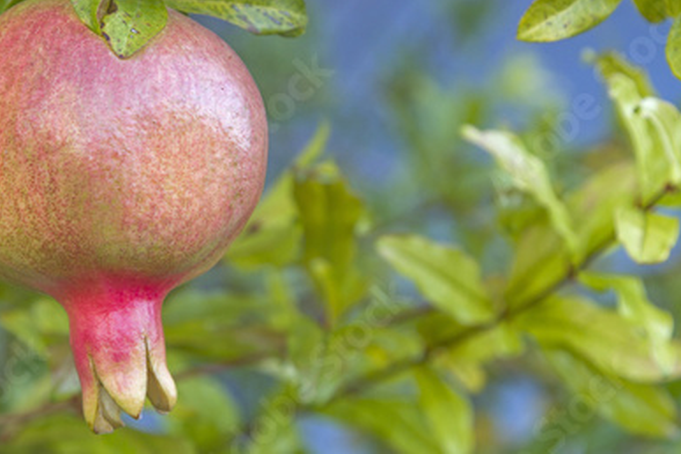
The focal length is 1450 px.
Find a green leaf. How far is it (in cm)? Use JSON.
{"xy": [329, 236], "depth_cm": 51.3}
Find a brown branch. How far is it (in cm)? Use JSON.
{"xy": [488, 326], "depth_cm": 50.2}
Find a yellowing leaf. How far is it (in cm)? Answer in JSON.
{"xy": [440, 275], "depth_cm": 49.9}
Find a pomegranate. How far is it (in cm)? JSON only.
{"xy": [99, 180], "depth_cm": 34.2}
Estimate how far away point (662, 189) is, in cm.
46.3
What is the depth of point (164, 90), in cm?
34.6
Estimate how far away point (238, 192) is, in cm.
35.4
